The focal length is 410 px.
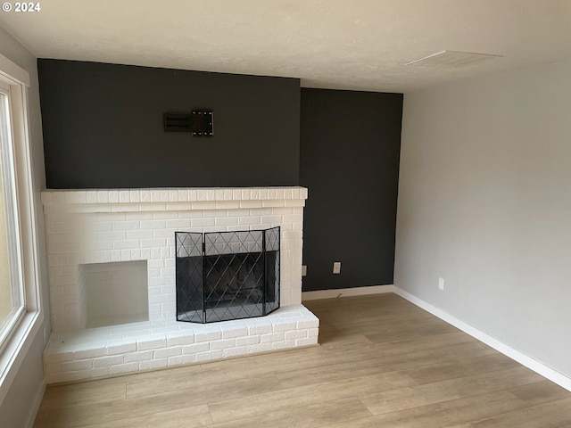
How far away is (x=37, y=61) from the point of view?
9.36 feet

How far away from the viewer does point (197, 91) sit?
10.6ft

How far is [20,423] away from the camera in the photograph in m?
2.12

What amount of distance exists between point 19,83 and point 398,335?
327cm

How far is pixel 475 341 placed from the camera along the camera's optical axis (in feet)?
11.4

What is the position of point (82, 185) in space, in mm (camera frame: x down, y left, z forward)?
(-206, 1490, 3043)

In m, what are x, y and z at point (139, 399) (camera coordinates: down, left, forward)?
(1.15, 0.91, 2.58)

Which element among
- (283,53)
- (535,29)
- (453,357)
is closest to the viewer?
(535,29)

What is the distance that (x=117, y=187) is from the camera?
312cm

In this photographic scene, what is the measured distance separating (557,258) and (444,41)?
5.42 ft

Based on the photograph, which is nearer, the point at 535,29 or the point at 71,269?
the point at 535,29

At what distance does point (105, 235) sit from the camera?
3.04 meters

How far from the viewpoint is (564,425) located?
2.40 metres

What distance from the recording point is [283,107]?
3.49 meters

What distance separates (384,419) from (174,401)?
127 cm

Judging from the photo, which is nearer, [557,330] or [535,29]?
[535,29]

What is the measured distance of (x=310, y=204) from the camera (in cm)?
420

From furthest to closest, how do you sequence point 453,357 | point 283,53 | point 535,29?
point 453,357, point 283,53, point 535,29

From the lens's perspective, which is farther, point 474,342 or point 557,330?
point 474,342

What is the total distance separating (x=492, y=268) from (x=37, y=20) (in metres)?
3.44

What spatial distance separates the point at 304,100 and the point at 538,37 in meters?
2.15

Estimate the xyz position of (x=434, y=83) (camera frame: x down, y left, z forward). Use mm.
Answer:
(-1160, -1318, 3680)

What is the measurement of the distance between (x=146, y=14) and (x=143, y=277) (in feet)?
7.01
